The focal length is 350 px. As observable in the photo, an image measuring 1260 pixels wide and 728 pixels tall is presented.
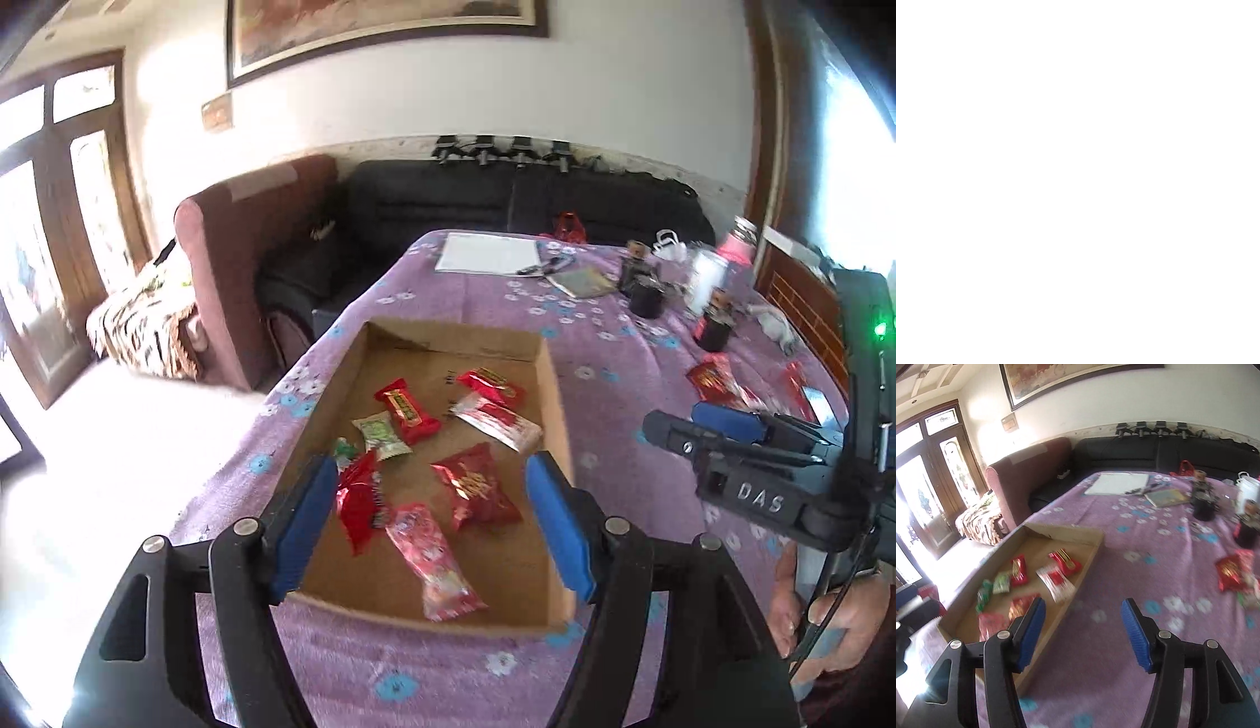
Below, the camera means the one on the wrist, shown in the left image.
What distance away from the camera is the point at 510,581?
0.199 meters

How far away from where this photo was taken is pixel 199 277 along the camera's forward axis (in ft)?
3.538

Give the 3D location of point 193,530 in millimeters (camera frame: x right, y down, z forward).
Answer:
(-196, 135, 211)

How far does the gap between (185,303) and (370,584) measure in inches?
66.62

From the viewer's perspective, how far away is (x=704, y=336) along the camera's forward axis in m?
0.396

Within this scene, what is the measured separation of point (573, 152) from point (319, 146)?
1.380m

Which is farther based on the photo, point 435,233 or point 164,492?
point 164,492

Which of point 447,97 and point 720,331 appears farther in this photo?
point 447,97

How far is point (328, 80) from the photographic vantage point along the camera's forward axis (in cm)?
133.7

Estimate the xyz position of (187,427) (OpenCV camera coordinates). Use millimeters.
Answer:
(-1107, 276, 1260)

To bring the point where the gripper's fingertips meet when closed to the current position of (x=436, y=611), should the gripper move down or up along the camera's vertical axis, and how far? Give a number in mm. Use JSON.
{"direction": "down", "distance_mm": 112}

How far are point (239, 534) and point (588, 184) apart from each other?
65.30 inches

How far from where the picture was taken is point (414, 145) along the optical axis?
152.3 cm

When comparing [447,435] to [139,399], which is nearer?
[447,435]

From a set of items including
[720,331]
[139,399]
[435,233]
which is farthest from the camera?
[139,399]

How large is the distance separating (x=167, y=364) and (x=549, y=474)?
6.237 feet

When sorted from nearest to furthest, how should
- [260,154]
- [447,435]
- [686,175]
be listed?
[447,435] → [686,175] → [260,154]

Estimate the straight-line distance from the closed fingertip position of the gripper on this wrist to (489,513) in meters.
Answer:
0.127

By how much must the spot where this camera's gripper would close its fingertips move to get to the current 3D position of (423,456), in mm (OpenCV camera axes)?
(-7, 41, 153)

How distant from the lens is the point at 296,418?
312 mm

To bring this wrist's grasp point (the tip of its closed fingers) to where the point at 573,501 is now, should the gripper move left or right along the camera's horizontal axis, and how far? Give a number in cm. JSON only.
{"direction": "right", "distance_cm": 3.8}

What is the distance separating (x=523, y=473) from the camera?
0.267m

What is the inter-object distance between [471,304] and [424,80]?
5.103 ft

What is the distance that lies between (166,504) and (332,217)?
1.532 metres

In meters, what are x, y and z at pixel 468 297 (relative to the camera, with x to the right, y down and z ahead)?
(0.056, -0.106, 0.512)

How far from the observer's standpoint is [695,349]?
0.398 metres

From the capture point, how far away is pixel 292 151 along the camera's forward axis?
1.645m
